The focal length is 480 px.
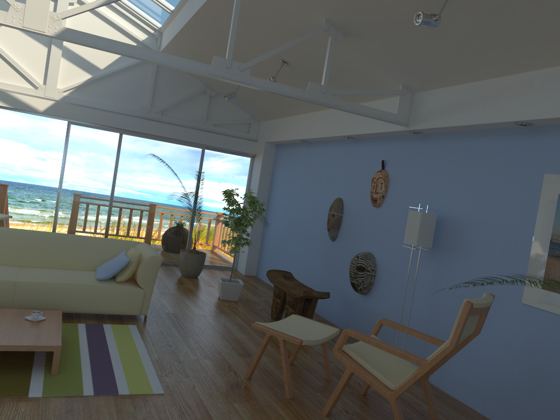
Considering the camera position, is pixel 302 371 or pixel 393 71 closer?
pixel 302 371

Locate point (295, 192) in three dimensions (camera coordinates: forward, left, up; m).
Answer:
(7.10, -0.22, 0.26)

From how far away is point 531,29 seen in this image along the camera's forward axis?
3.06 m

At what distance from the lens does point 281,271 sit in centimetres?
584

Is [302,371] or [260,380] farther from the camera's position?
[302,371]

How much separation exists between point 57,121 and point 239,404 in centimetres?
1180

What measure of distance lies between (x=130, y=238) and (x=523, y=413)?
5862mm

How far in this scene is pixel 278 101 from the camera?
6.75 m

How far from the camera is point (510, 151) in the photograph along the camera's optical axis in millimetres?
3756

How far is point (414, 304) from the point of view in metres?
4.50

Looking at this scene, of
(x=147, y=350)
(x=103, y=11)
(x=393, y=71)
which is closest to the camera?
(x=147, y=350)

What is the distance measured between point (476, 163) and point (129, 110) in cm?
522

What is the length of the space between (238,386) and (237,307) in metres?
2.30

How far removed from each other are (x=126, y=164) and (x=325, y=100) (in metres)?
4.20

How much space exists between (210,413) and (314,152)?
4.32m

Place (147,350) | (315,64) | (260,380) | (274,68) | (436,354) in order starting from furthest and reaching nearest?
(274,68) → (315,64) → (147,350) → (260,380) → (436,354)

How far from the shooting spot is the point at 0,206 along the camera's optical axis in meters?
8.51

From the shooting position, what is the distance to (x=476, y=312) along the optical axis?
112 inches

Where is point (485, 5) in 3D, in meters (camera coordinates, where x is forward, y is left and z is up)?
(3.07, -1.30, 1.29)

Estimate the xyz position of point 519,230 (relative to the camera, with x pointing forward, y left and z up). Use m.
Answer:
(3.59, -1.78, -0.15)

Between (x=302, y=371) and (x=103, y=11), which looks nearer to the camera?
(x=302, y=371)

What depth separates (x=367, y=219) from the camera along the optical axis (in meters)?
5.37

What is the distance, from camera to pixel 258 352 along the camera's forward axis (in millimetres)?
3583
